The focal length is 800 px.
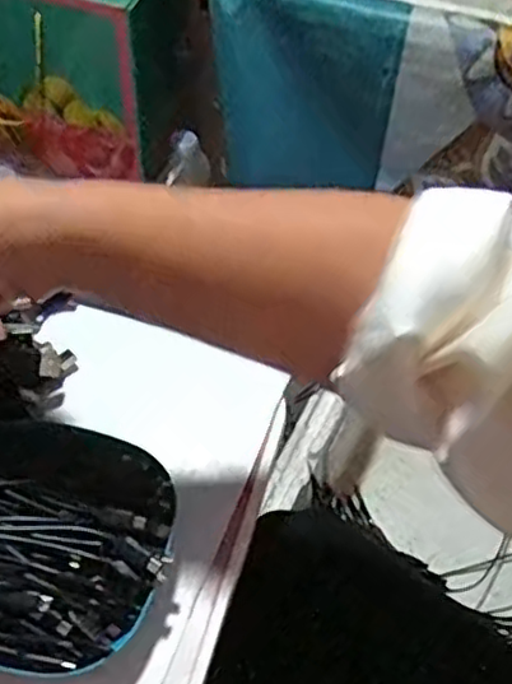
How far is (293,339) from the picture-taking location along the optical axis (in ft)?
1.220

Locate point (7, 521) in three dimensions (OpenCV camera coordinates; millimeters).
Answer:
(-128, 94, 400)

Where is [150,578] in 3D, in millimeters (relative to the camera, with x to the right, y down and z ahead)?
(-54, 122, 392)

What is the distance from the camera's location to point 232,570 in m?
0.437

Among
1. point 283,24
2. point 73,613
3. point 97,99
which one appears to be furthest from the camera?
point 97,99

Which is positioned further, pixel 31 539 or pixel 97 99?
pixel 97 99

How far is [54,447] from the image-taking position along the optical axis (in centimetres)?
43.5

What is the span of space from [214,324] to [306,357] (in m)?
0.045

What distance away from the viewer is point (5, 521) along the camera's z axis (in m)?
0.400

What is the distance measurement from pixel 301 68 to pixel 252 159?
123mm

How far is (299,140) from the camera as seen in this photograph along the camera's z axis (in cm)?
85.3

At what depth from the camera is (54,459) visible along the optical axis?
42.8cm

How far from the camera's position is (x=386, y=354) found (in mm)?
322

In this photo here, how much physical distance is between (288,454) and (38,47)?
51.6 centimetres

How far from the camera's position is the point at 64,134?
975 mm

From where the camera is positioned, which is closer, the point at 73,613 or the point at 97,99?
the point at 73,613

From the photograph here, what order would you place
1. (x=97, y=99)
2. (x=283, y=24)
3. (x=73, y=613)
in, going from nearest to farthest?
(x=73, y=613) → (x=283, y=24) → (x=97, y=99)

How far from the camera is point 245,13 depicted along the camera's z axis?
755 mm

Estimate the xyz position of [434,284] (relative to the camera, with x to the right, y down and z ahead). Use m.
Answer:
(0.069, -0.020, 0.316)

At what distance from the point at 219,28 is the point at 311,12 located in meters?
0.087

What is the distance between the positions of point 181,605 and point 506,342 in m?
0.229

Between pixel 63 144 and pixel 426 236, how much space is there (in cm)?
74.3
